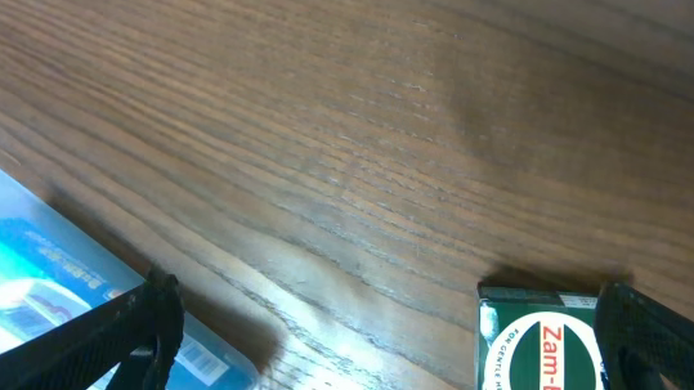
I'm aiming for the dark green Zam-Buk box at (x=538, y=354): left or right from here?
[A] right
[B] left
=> [A]
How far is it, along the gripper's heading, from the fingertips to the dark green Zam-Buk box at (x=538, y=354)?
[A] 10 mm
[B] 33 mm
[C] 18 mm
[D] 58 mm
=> [D]
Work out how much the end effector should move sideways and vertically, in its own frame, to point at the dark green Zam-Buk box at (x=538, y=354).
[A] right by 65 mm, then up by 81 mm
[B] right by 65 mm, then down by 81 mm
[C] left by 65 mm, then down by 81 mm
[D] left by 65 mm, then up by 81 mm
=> [B]
